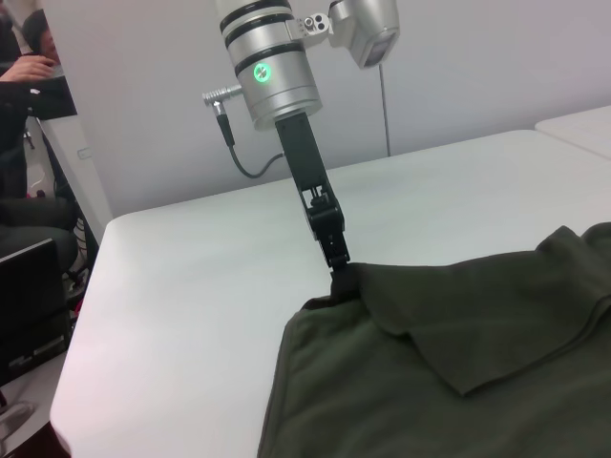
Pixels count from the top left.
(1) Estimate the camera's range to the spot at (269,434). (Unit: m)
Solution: I'd say 0.350 m.
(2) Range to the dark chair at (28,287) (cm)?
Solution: Approximately 77.9 cm.
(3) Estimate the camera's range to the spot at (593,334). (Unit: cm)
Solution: Its depth is about 38.9 cm.
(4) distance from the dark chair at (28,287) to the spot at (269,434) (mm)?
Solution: ~557 mm
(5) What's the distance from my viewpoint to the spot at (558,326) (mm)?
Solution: About 398 mm.
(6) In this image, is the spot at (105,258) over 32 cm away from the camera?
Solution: Yep.
